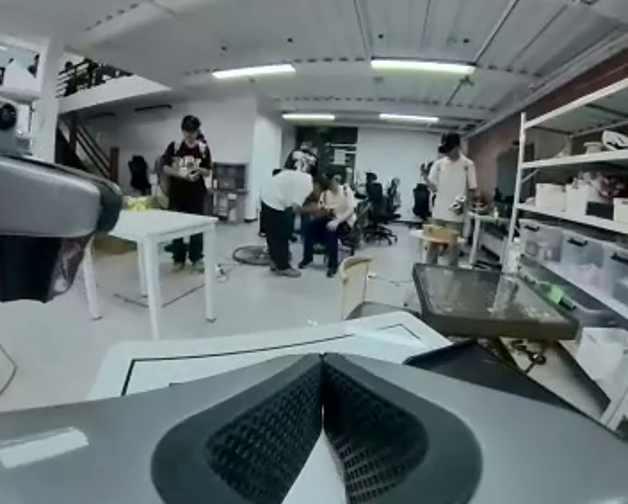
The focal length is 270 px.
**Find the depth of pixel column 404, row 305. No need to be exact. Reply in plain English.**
About 247 centimeters.

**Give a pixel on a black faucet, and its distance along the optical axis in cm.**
The camera can't see the black faucet from here.

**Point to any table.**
column 233, row 358

